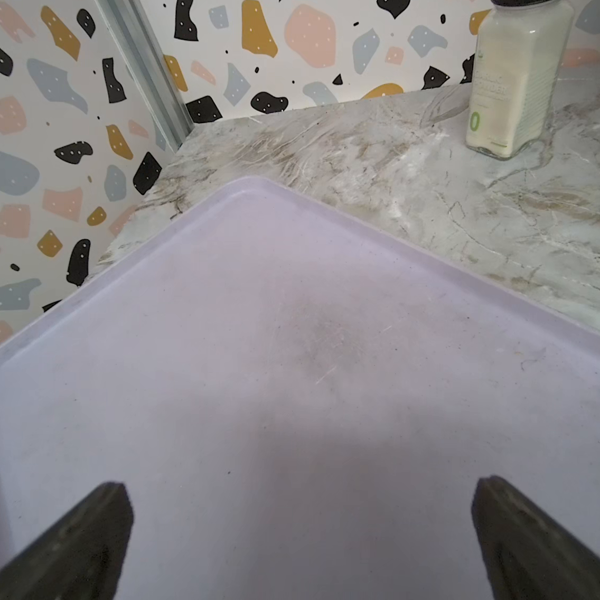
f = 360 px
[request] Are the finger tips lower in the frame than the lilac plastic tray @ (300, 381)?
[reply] yes
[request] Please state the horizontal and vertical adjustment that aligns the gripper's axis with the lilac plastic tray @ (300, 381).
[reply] left by 0.1 in; down by 1.7 in
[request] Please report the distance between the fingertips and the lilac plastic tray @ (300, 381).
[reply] 4.1 in
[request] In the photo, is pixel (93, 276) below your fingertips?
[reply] no
